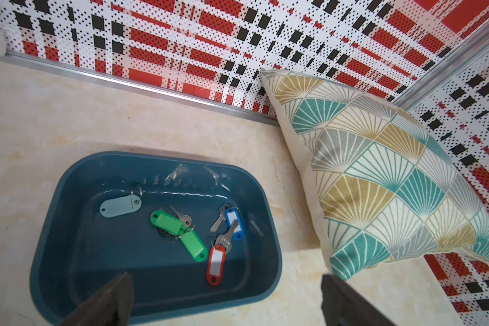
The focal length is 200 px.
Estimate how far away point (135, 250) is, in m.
0.25
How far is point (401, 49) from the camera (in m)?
0.48
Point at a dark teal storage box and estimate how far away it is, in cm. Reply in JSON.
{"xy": [126, 252], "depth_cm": 24.8}
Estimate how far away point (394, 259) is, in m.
0.30
